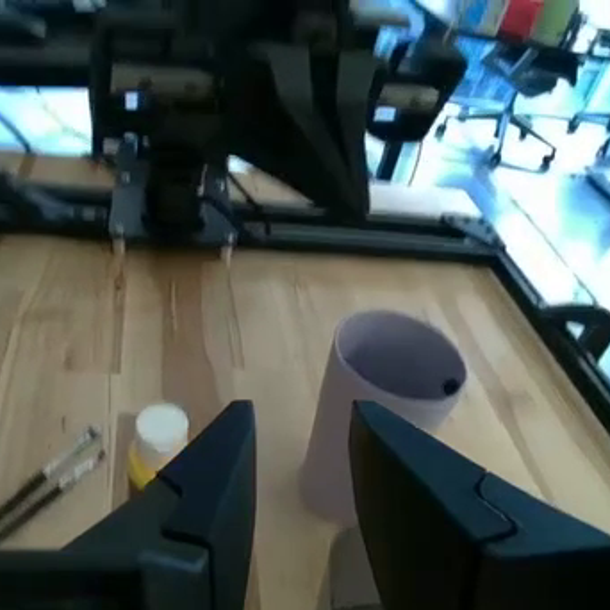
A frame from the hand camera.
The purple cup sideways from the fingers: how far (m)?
right 0.077

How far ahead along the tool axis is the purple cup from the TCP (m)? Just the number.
0.235

